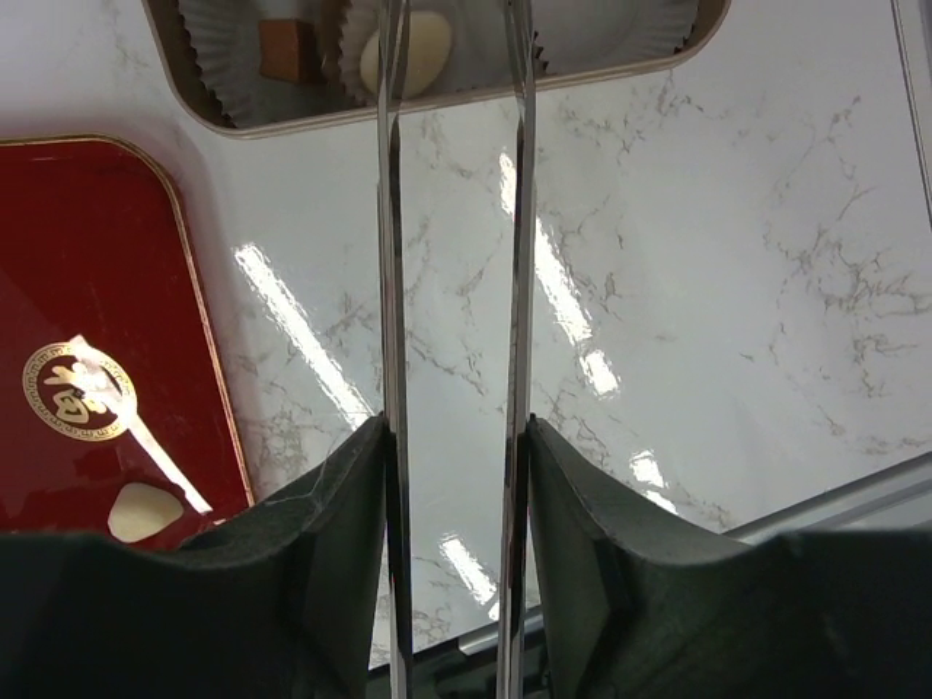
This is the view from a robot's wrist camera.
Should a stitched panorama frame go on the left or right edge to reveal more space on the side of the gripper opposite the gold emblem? Right.
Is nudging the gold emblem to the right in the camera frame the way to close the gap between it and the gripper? Yes.
